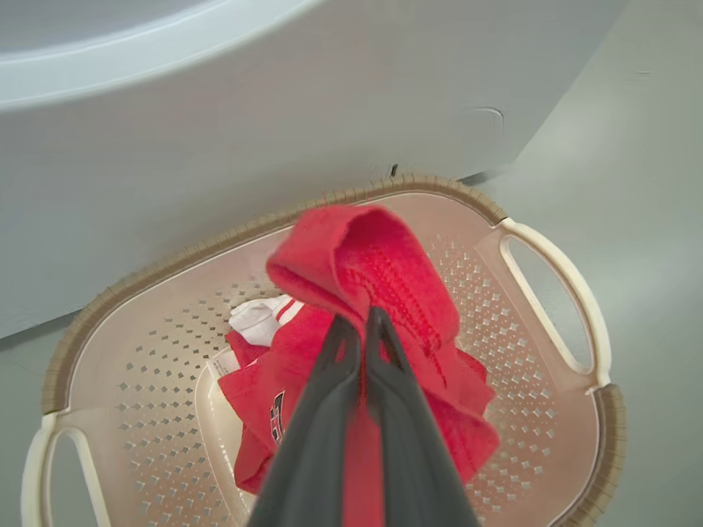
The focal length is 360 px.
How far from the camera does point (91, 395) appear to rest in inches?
7.71

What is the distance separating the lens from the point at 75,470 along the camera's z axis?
26.3 centimetres

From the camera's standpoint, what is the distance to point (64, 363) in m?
0.180

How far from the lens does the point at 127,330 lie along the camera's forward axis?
8.28 inches

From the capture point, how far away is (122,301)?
0.199 meters

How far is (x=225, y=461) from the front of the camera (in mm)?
276

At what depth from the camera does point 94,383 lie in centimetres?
19.9

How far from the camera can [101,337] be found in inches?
7.78

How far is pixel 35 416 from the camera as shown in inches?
10.40
